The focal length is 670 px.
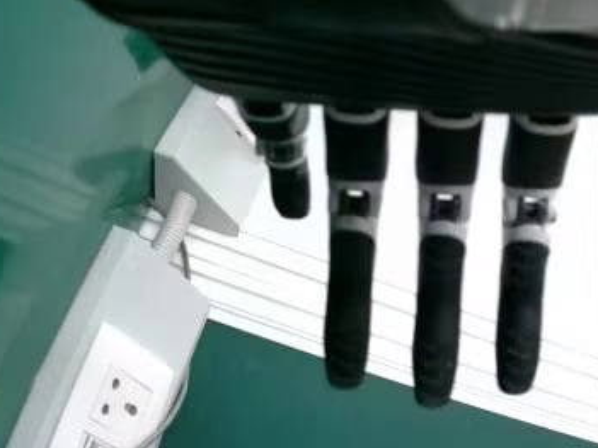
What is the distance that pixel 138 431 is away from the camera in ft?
1.275

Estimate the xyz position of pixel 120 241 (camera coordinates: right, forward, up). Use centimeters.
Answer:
(-11.5, 42.7, -1.0)

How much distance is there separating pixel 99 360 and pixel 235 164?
203 millimetres

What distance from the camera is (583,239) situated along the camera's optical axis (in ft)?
2.089

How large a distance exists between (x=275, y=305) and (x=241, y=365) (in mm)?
59

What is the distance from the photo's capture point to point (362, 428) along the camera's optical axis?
458 mm

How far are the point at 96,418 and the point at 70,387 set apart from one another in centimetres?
2.4

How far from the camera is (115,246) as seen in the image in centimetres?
42.2

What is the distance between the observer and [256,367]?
0.465m

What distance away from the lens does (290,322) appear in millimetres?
499

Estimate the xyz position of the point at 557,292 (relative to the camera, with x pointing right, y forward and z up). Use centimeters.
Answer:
(24.0, 58.9, -6.3)

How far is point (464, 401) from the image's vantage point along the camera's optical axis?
0.495m

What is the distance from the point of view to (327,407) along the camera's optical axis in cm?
46.1

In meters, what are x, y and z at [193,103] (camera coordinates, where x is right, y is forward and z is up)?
(-0.081, 0.508, 0.092)

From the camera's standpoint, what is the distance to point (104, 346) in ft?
1.273

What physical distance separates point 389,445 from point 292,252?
0.172 m
